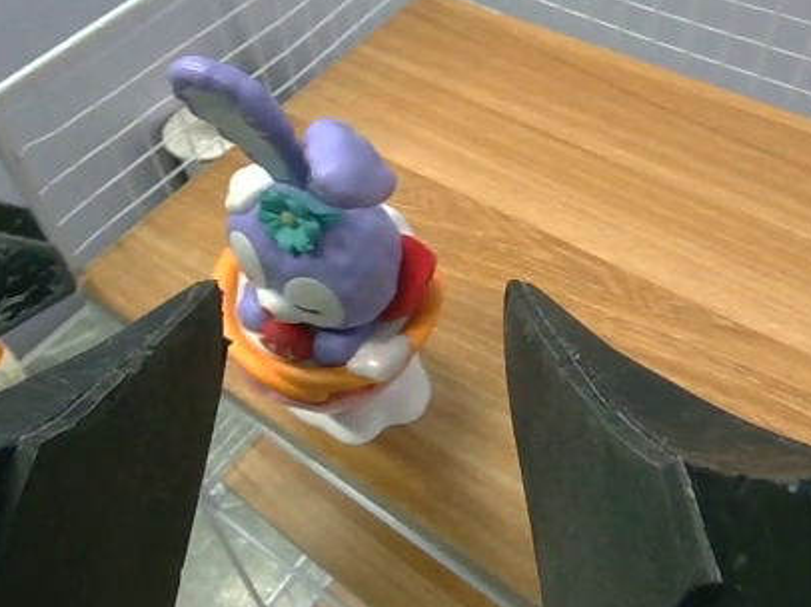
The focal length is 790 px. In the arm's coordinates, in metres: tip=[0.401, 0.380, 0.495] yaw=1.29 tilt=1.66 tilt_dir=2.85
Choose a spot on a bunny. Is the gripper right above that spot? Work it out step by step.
Bunny: at (336, 268)
Where the gripper would land: (360, 300)
Offset right in the image ~ -0.003 m
Offset up in the image ~ 0.000 m
Image right, in the arm's axes = (cos(yaw), sin(yaw)) = (cos(1.29), sin(1.29)) = (0.277, 0.961)
Image up, in the arm's axes = (-sin(yaw), cos(yaw)) = (-0.961, 0.277)
Move = offset right * image right + offset up * image up = -0.003 * (0.277, 0.961) + 0.000 * (-0.961, 0.277) = (-0.001, -0.003) m
Target = tip + move = (0.401, 0.380) + (-0.001, -0.003) = (0.400, 0.377) m
Distance to move = sqrt((-0.001)**2 + (-0.003)**2) = 0.003 m
Lined up (within 0.02 m)? 0.003 < 0.02, so yes
